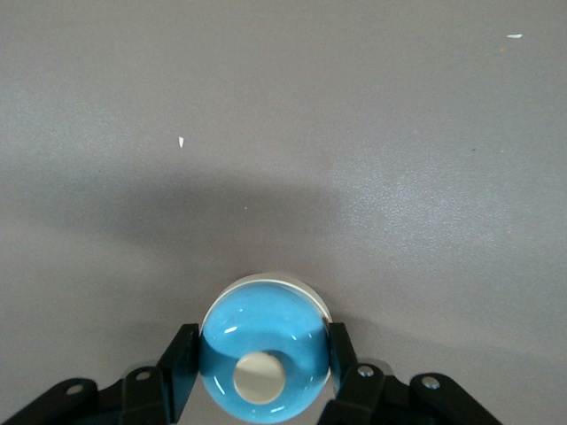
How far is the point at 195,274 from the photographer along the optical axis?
169 millimetres

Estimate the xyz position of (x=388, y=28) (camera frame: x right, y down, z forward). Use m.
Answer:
(0.049, -0.088, 0.161)

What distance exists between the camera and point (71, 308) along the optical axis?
17.3 centimetres

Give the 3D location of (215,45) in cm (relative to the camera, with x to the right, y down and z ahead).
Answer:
(-3.4, -8.2, 16.6)

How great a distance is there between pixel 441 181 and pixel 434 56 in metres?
0.059

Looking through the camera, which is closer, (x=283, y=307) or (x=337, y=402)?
(x=337, y=402)

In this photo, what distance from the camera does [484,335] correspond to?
16.3 centimetres

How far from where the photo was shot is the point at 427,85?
0.161 meters

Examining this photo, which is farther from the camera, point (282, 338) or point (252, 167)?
point (252, 167)

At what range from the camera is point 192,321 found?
0.170 meters

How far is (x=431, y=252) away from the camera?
0.535ft

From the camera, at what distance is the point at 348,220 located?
165mm

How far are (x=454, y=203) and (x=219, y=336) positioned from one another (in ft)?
0.402

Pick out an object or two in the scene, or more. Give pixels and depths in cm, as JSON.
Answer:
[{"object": "blue bell", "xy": [261, 341], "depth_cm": 13.2}]

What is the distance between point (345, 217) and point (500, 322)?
90 mm

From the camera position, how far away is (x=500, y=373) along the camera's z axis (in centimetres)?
16.3

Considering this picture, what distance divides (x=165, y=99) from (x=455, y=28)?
0.469 feet

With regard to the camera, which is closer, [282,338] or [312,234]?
[282,338]
